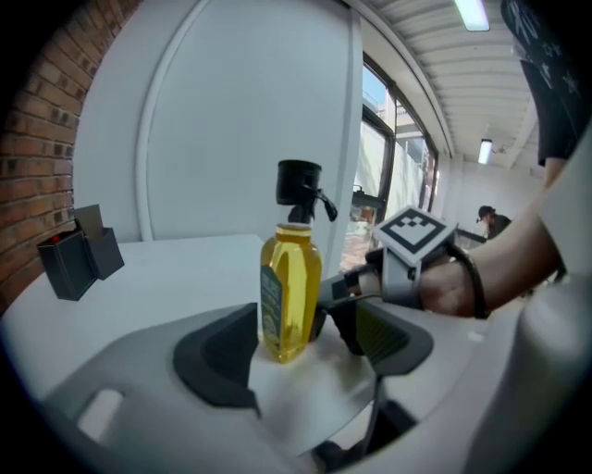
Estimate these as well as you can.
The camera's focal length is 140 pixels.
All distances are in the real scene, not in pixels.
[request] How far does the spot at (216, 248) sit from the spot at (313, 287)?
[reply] 39.0 centimetres.
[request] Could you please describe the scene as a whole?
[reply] A wide-angle view shows a clear bottle of yellow liquid standing between the dark-tipped jaws of a gripper above a white table. A black container stands to the left near a brick wall, and a person's arm extends in from the right beside a black-and-white square marker. Glass doors and another person wearing a dark cap are visible in the background.
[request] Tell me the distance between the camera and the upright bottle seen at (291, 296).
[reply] 10.5 centimetres.
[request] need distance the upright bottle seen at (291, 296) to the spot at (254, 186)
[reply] 50.0 centimetres.
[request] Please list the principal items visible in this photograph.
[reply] Bottle, gripper, table, black container, arm, brick wall
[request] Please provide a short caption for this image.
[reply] Gripper around a bottle of yellow liquid
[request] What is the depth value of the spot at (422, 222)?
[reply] 11.3 centimetres.
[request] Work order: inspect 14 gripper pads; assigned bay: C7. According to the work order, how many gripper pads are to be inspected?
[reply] 14 gripper pads
